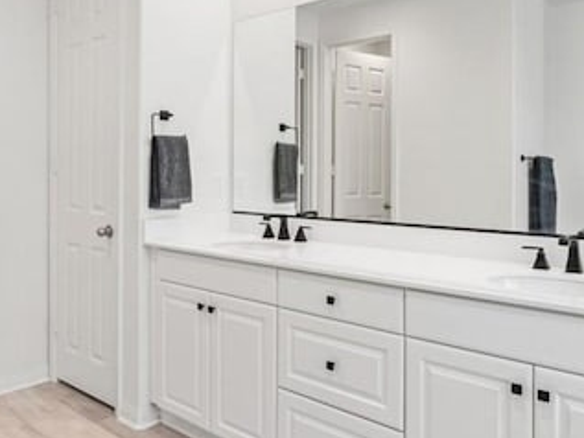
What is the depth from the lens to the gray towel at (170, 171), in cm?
275.0
